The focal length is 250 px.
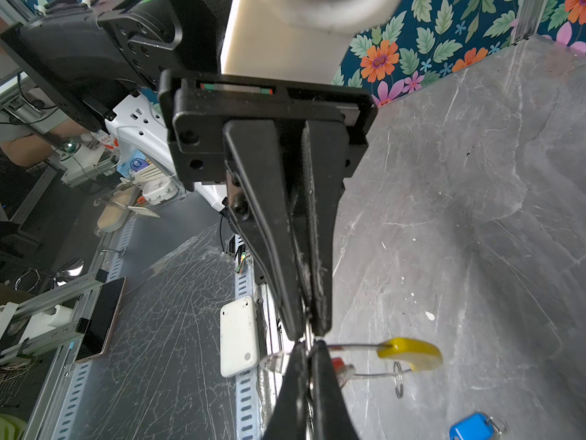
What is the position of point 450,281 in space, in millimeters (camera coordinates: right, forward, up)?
(239, 363, -87)

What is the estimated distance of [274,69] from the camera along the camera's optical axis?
118mm

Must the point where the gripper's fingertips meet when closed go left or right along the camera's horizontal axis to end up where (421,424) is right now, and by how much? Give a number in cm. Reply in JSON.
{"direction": "right", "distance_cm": 15.2}

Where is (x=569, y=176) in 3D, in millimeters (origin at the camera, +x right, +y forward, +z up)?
(449, 369, 65)

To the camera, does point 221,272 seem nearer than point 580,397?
No

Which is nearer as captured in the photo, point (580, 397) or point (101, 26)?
point (101, 26)

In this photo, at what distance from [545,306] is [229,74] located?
0.439m

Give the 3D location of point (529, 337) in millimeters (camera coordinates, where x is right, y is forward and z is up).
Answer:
(297, 296, -139)

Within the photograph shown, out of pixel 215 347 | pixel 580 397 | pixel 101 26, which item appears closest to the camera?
pixel 101 26

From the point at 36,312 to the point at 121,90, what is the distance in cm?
69.2

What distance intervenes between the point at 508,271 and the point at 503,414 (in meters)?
0.169

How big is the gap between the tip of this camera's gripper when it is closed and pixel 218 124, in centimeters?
9.1

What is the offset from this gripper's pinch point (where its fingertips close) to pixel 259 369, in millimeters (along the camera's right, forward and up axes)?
(-56, 308, -175)

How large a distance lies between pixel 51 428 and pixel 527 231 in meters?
0.888

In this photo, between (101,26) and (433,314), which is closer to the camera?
(101,26)

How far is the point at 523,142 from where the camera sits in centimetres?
42.9

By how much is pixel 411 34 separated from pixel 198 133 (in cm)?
71.2

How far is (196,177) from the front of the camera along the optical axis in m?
0.140

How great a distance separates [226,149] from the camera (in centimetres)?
10.2

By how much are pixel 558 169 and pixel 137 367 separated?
2.691 ft

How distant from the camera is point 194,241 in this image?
623 mm

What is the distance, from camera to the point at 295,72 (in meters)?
0.121

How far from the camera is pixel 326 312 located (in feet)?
0.312

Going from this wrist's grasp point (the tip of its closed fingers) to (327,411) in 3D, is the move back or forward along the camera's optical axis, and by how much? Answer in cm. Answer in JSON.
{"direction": "back", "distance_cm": 3.4}

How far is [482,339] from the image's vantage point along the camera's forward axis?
1.031ft

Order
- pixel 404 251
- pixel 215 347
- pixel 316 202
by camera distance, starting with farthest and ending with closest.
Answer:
pixel 215 347 → pixel 404 251 → pixel 316 202

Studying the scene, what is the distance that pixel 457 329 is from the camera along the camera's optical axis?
0.330 meters
